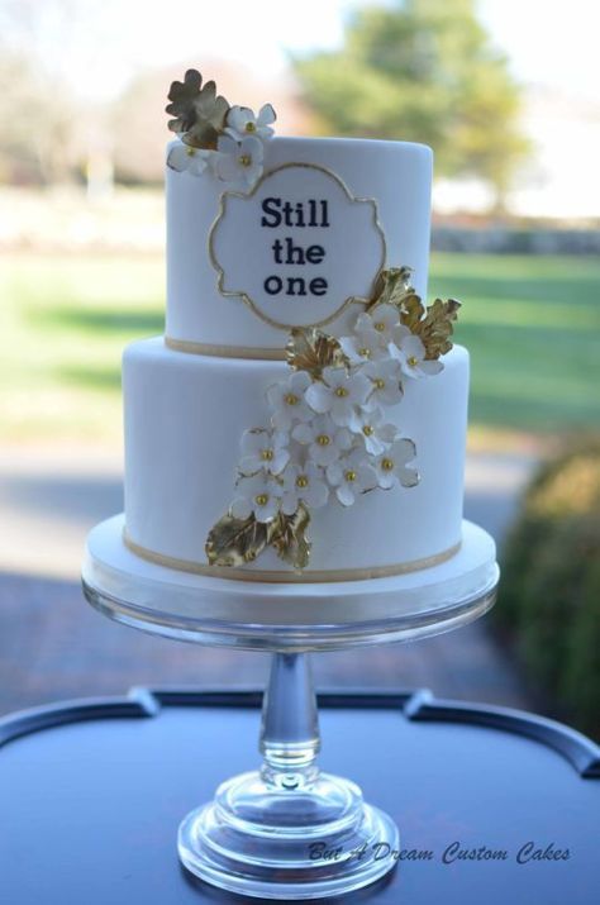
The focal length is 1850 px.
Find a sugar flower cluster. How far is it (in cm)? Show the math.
Pixel: (334, 425)
Edge pixels: (253, 517), (415, 337)
Apparent size = sqrt((415 - 253)^2 + (517 - 337)^2) = 242 px
Real size: about 14.2 cm
Distance from the camera = focal length * real size / apparent size = 1850 * 14.2 / 242 = 108.6 cm
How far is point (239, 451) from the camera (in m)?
1.114
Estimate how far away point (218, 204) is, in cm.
112.3
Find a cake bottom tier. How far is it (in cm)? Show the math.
Pixel: (206, 462)
Edge pixels: (125, 442), (462, 498)
Apparent size = sqrt((462 - 125)^2 + (498 - 442)^2) = 342 px
Real size: about 20.9 cm
Distance from the camera = focal length * real size / apparent size = 1850 * 20.9 / 342 = 113.1 cm
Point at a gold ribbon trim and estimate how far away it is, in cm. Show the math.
Pixel: (290, 575)
Edge pixels: (125, 544), (457, 552)
Apparent size = sqrt((457 - 125)^2 + (552 - 544)^2) = 332 px
Real size: about 20.1 cm
Distance from the camera = focal length * real size / apparent size = 1850 * 20.1 / 332 = 112.0 cm
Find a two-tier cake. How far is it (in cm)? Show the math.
Pixel: (294, 360)
Edge pixels: (267, 105), (305, 580)
Apparent size = sqrt((305 - 267)^2 + (580 - 105)^2) = 477 px
Real size: about 28.7 cm
Distance from the camera = focal length * real size / apparent size = 1850 * 28.7 / 477 = 111.3 cm
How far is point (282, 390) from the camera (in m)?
1.081
